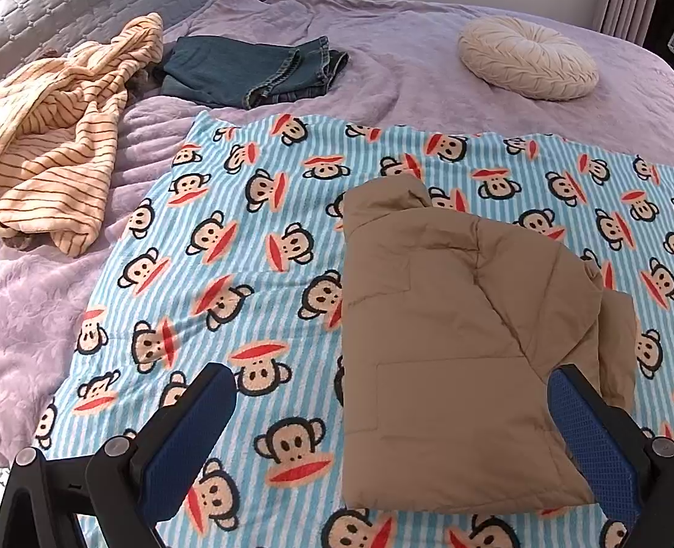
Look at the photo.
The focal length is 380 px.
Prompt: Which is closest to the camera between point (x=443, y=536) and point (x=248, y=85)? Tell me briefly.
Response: Looks like point (x=443, y=536).

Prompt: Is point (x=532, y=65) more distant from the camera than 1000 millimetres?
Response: no

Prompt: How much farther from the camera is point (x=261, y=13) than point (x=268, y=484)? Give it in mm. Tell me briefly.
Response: 713 millimetres, approximately.

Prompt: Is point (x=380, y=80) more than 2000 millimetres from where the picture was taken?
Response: no

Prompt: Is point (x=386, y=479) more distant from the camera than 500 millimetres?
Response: no

